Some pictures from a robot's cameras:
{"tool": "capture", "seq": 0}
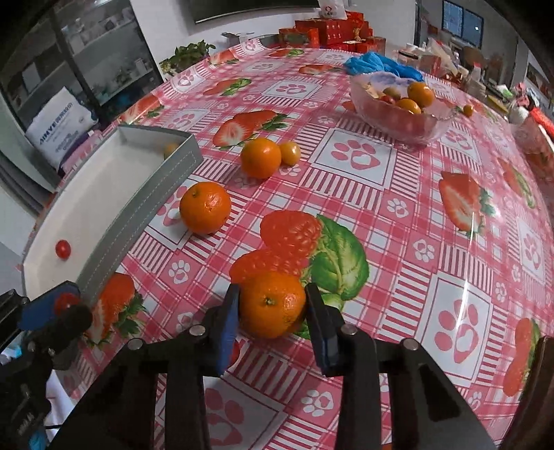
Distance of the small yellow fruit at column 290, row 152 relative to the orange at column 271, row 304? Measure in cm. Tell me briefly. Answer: Around 12.7 centimetres.
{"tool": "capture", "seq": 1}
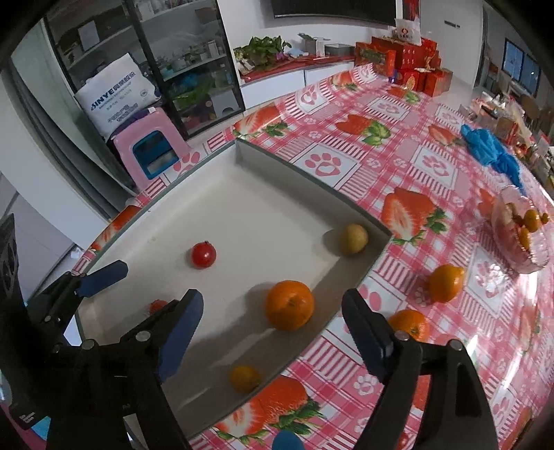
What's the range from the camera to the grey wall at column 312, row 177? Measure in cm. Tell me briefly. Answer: I'd say 19.3 centimetres.
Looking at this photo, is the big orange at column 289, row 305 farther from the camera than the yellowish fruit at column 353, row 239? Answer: No
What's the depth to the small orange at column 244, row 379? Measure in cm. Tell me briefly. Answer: 12.6 centimetres from the camera.
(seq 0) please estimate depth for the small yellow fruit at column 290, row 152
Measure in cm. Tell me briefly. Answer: The camera is 17.1 centimetres from the small yellow fruit at column 290, row 152.
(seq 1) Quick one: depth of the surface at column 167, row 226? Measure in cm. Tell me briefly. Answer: 22.9 centimetres or so.
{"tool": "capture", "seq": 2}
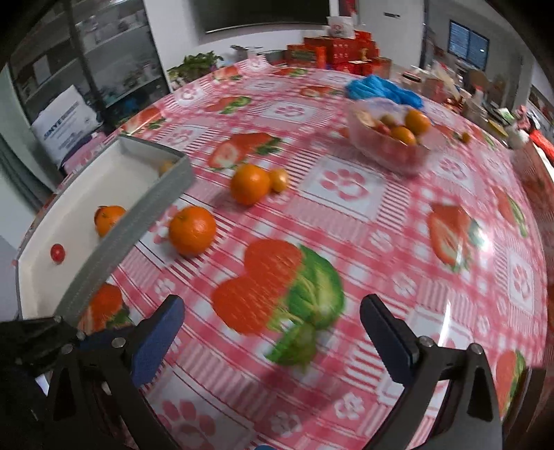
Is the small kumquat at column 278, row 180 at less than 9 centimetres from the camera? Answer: No
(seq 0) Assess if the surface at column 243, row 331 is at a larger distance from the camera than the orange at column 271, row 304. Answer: Yes
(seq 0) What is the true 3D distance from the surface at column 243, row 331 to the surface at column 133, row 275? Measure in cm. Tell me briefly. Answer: Around 10.9 centimetres, point to point.
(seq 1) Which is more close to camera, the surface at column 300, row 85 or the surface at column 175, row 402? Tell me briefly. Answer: It's the surface at column 175, row 402.
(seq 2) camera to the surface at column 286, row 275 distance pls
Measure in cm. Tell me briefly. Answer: Close to 14.8 centimetres.
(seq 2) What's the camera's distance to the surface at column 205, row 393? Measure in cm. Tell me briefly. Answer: Somewhere near 10.6 centimetres.
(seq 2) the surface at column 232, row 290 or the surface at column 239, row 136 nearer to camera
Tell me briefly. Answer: The surface at column 232, row 290 is nearer.
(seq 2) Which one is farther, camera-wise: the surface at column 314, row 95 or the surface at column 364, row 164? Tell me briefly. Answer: the surface at column 314, row 95
